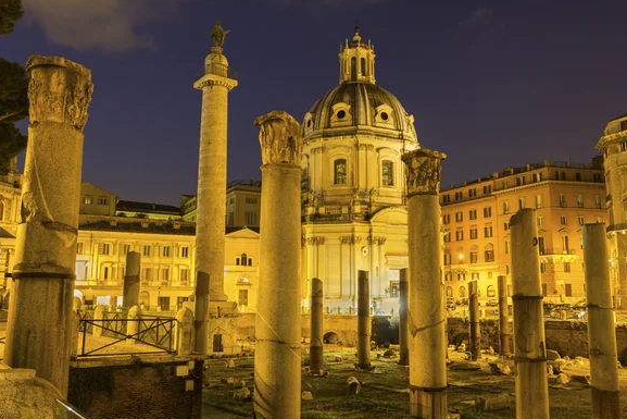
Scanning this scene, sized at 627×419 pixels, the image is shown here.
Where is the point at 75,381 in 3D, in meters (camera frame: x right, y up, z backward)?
(-4.36, -3.15, -11.14)

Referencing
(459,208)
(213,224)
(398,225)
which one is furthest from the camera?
(459,208)

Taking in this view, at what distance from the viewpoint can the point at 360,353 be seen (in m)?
26.4

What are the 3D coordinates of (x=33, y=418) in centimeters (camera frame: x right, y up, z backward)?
(-281, -209, -610)

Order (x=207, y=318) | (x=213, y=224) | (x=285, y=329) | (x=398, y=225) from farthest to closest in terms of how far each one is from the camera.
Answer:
(x=398, y=225) → (x=213, y=224) → (x=207, y=318) → (x=285, y=329)

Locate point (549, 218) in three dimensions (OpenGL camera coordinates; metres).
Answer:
(21.80, -0.80, -55.95)

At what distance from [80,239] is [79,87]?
44416 mm

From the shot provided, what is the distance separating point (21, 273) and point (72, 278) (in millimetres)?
629

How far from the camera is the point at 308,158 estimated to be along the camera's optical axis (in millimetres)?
55356

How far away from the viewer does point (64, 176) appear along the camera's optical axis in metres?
7.73

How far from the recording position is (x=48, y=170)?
25.1 feet

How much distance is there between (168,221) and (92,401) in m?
46.9

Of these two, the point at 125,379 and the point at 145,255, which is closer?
the point at 125,379

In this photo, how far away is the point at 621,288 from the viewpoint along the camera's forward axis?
4278 centimetres

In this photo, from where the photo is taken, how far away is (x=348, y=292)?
4909 cm

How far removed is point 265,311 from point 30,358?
3.65 meters

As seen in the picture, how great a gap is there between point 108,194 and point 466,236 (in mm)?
38044

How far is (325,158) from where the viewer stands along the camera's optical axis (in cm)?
5370

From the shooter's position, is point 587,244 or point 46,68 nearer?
point 46,68

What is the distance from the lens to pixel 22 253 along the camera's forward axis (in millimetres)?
7454

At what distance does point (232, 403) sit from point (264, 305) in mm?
8335

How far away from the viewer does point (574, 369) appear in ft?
88.7

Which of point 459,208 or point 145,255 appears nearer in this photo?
point 145,255
